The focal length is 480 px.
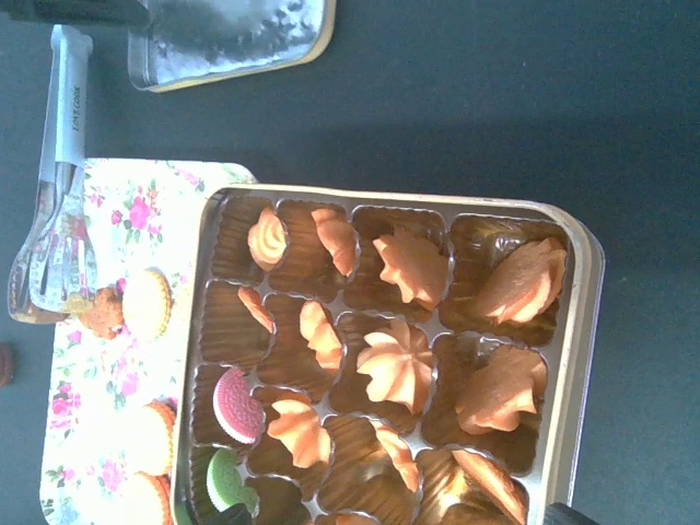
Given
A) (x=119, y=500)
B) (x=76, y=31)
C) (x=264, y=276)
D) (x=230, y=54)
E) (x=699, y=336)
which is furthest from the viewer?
(x=76, y=31)

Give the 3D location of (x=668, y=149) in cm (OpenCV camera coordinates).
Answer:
(12.3, -4.4, 17.2)

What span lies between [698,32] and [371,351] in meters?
0.178

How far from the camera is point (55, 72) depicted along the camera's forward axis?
15.29 inches

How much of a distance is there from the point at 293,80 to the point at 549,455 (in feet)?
0.782

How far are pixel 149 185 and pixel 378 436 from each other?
25.6 cm

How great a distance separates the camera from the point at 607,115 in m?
0.185

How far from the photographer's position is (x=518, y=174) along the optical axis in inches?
8.09

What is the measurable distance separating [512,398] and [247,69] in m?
0.245

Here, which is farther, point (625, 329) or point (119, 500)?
point (119, 500)

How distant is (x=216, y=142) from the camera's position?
321 mm

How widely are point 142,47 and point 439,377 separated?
1.098ft

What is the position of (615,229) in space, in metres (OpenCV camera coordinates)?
(0.107, -0.013, 0.182)

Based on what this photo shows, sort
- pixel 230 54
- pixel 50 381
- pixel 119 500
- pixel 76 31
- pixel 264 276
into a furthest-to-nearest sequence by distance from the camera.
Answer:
pixel 50 381
pixel 76 31
pixel 119 500
pixel 230 54
pixel 264 276

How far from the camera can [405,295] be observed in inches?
7.49

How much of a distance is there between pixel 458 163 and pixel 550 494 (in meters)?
0.144

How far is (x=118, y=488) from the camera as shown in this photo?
0.366 meters

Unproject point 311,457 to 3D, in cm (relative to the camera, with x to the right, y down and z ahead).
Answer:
(-1.7, 8.7, 21.1)

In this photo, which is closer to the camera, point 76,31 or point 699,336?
point 699,336

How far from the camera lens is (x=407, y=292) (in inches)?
7.42

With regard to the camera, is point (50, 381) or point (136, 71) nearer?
point (136, 71)

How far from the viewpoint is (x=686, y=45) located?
0.169 meters

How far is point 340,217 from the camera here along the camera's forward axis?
0.204 m
